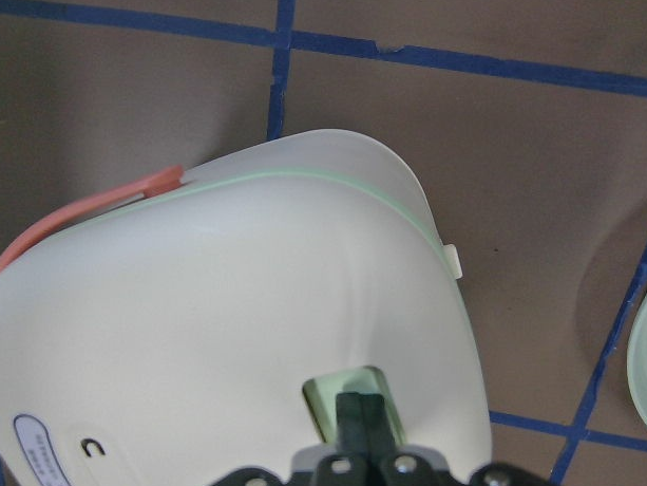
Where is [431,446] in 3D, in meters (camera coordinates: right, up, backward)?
(0.035, -0.066, -0.157)

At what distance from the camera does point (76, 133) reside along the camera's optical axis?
0.329 m

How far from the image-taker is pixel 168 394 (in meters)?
0.157

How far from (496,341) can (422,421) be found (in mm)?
205

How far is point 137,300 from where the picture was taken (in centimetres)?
15.1

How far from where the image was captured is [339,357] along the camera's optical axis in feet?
0.475

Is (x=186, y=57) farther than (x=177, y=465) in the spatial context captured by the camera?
Yes

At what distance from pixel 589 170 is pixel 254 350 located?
0.240 metres

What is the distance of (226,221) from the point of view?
5.81 inches

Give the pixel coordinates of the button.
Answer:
[323, 397]

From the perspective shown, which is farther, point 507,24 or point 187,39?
point 187,39

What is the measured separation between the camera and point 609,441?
0.353 metres

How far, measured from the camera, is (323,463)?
11.5 centimetres

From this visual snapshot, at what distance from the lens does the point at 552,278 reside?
0.316 meters

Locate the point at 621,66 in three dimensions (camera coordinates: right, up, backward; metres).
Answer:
(0.164, 0.097, -0.266)

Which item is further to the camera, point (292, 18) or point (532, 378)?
point (532, 378)

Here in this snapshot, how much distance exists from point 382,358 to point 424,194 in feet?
0.574

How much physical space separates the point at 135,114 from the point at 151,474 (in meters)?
0.230
